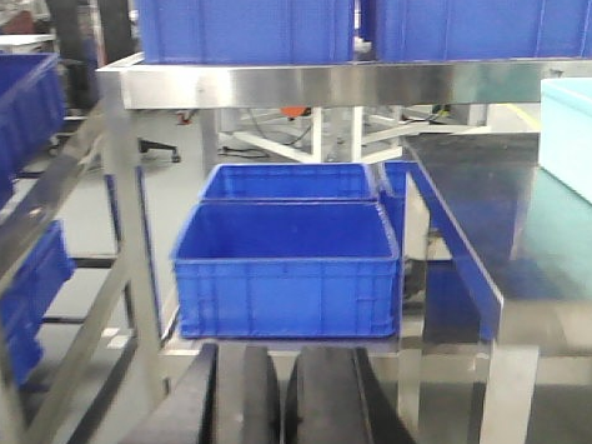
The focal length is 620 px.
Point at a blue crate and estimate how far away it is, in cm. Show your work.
Pixel: (195, 20)
Edge pixels: (140, 21), (352, 21)
Span in pixels = 352 - 140 = 212 px
True span ~ 30.8 cm
Distance = focal length * true span / span in pixels = 620 * 30.8 / 212 = 90.1 cm
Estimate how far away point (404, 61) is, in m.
0.926
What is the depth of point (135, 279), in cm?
104.0
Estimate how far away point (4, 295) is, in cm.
135.8
